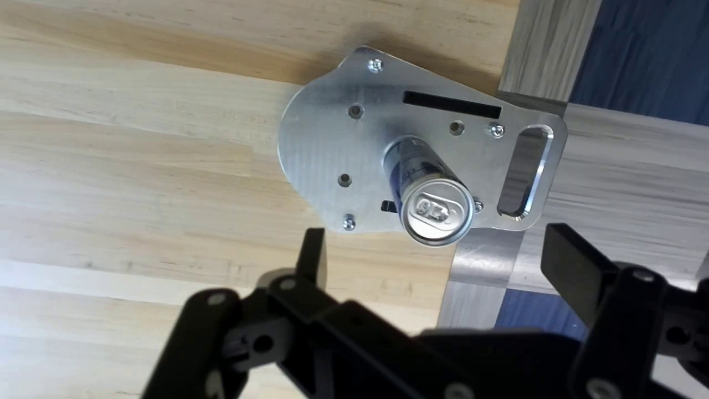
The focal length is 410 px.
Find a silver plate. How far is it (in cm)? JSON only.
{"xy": [326, 133], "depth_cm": 39.6}
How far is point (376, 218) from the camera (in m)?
0.430
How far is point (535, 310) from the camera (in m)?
1.379
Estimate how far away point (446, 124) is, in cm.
39.8
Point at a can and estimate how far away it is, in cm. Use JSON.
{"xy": [437, 214], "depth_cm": 28.2}
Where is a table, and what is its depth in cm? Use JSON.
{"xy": [128, 199], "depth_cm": 42.5}
